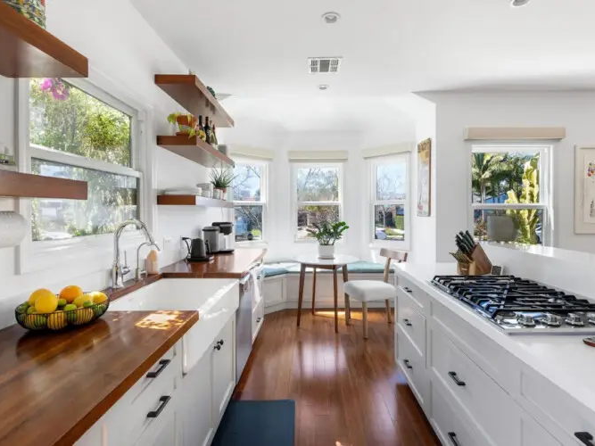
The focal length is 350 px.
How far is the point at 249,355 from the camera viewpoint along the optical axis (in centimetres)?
293

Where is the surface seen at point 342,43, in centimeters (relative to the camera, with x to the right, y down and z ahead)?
(34, -138, 266)

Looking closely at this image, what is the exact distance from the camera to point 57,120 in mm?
1587

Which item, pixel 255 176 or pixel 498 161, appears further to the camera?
pixel 255 176

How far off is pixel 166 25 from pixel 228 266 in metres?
1.74

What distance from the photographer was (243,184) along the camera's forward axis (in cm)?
491

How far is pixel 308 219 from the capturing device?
202 inches

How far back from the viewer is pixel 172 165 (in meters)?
2.83

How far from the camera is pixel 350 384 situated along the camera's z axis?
2.55 meters

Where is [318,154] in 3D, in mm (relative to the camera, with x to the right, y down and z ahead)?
(299, -984, 4995)

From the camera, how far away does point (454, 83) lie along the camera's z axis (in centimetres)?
346

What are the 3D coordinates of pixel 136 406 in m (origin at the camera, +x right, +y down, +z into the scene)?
(-0.44, 0.50, 0.96)

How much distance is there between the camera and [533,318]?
48.4 inches

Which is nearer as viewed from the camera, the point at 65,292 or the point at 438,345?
the point at 65,292

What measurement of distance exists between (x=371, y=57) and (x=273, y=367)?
269cm

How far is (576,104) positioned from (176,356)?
4570mm

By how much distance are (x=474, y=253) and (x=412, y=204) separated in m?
2.38

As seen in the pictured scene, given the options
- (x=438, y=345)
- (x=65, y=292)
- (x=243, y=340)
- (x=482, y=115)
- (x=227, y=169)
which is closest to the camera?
(x=65, y=292)

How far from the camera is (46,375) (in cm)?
88

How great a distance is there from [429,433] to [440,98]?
3199 mm

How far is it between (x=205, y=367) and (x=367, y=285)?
7.18 feet

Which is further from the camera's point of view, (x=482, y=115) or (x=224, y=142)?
(x=224, y=142)

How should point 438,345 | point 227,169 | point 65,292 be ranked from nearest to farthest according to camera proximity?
point 65,292, point 438,345, point 227,169
